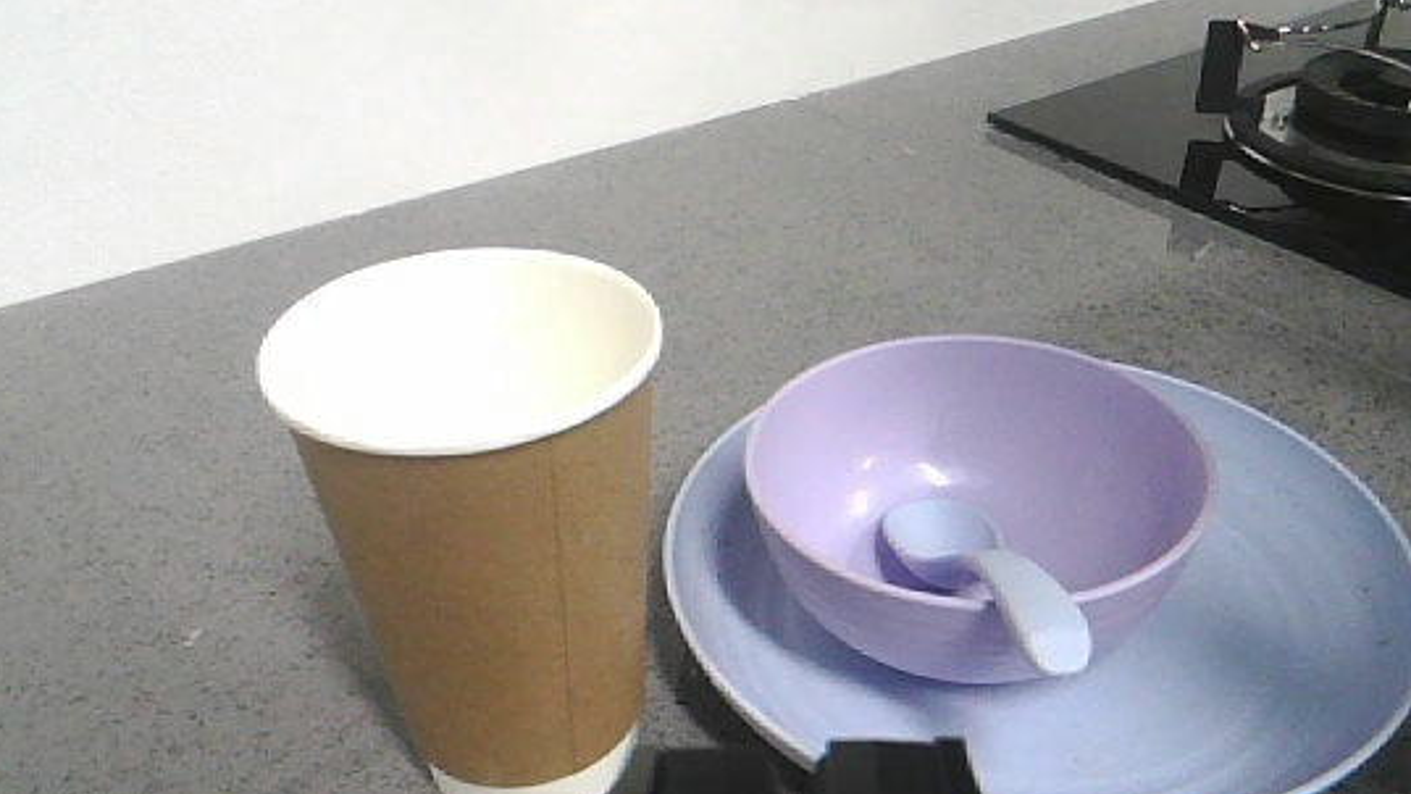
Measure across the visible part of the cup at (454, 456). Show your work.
Actual size ≈ 14.1 cm
Edge pixels: (438, 787), (464, 251)
Apparent size = sqrt((464 - 438)^2 + (787 - 251)^2) = 537 px
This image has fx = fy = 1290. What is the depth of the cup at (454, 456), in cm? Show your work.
Distance = focal length * actual size / apparent size = 1290 * 14.1 / 537 = 33.9 cm
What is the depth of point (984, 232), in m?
0.64
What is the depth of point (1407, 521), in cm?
45.0
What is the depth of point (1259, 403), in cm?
51.4
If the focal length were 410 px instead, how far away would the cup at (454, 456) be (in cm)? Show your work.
Distance = focal length * actual size / apparent size = 410 * 14.1 / 537 = 10.8 cm
